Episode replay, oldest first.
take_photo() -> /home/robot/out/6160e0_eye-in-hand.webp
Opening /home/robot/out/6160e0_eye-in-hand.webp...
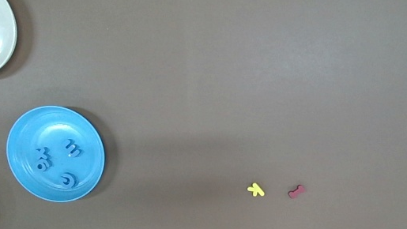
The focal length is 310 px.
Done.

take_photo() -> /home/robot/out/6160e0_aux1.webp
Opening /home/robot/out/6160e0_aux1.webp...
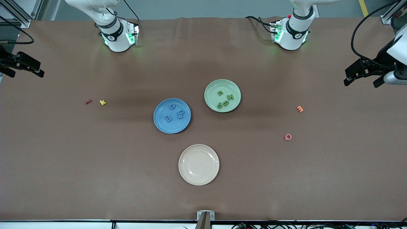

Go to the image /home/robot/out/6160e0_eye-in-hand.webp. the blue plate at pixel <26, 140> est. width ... 19.5 centimeters
